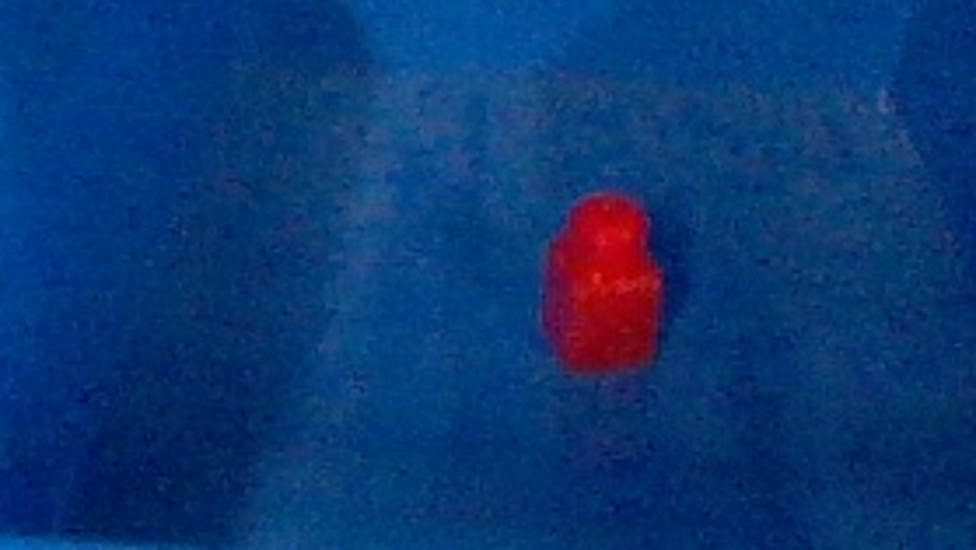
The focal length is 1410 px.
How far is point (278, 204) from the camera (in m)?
0.586
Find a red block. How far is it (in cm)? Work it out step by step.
Location: (606, 282)
Endpoints: (603, 194), (603, 373)
Size in the image = 373 − 194 = 179 px
Physical size ≈ 6.4 cm
Depth = focal length × physical size / size in the image = 1410 × 6.4 / 179 = 50.4 cm
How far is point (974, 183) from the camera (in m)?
0.542
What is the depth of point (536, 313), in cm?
52.3
